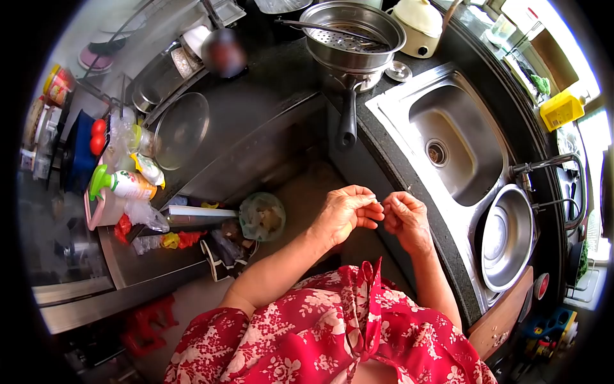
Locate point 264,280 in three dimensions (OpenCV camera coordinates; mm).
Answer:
(-83, 137, 282)

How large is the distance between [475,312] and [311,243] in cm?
59.8

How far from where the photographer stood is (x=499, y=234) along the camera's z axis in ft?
1.54

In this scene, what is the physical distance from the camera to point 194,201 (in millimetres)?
787

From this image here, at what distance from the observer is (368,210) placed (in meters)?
0.34

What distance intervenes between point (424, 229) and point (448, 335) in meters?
0.18

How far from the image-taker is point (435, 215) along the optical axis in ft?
1.35

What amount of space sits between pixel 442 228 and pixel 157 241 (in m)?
1.04

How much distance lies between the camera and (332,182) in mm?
1176

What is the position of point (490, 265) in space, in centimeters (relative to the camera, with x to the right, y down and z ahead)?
(62.6, 25.7, 46.3)

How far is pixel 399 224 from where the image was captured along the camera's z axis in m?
0.32

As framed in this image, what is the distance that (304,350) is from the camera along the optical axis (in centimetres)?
13.3

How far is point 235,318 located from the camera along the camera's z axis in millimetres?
179

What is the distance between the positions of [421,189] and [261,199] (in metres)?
0.80

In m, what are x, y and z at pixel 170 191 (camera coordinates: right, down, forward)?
(-0.423, -0.007, 0.452)

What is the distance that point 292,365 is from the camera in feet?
0.39
